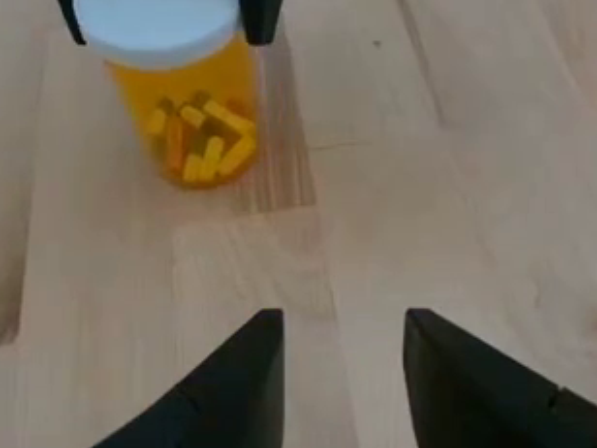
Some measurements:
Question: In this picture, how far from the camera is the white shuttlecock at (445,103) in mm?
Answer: This photo doesn't show any white shuttlecock.

Question: Based on this photo, what's the distance between the surface at (305,423) and the surface at (471,121) in mm?
Answer: 112mm

Question: At which pixel can you see the amber medicine bottle, and how far away, in mm?
Answer: (177,86), 162mm

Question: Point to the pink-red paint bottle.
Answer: I don't see the pink-red paint bottle anywhere in the frame.

